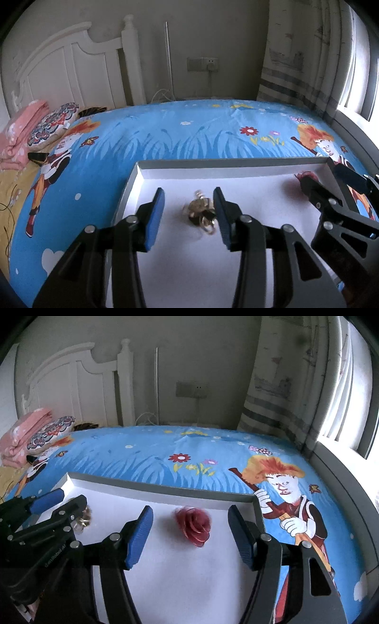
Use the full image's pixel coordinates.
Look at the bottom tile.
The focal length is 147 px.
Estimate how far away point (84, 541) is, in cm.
13.1
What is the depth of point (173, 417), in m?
0.846
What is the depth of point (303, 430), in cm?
32.6
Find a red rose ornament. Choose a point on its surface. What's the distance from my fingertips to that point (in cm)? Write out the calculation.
Where the fingertips would meet: at (191, 512), depth ≈ 12.9 cm
Red rose ornament: at (193, 525), depth ≈ 14.3 cm
Ahead = object depth − fingertip depth = 14.3 − 12.9 = 1.4 cm
Right of the fingertips ≈ 0.2 cm
Down from the fingertips ≈ 1.8 cm
Straight-line distance = √(ahead² + right² + down²) = √(1.4² + 0.2² + 1.8²) = 2.3 cm
